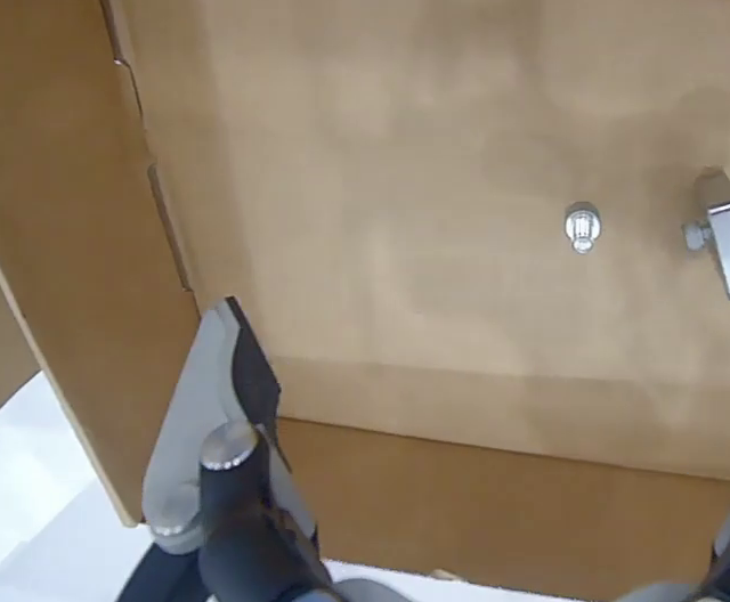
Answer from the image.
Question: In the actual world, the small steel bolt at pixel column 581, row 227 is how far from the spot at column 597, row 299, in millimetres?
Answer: About 35 millimetres.

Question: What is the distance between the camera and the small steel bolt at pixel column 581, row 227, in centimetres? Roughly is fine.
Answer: The small steel bolt at pixel column 581, row 227 sits about 17 centimetres away.

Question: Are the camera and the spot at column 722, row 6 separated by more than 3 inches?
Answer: yes

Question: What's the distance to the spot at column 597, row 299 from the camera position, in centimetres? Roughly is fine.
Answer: Estimated at 20 centimetres.

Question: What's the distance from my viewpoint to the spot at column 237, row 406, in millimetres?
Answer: Around 105 millimetres.

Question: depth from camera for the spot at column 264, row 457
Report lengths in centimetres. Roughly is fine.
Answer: Depth: 9 centimetres.

